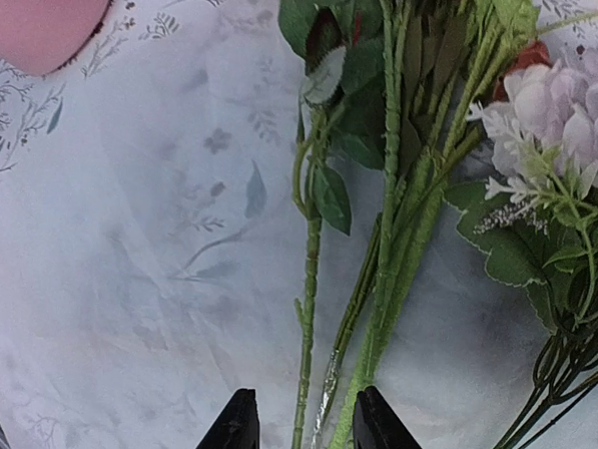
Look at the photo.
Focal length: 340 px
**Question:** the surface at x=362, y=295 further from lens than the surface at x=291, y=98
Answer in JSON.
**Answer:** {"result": false}

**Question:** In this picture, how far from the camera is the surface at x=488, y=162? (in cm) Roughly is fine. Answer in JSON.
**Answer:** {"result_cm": 15}

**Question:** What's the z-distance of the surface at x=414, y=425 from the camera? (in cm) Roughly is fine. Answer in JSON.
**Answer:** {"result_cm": 14}

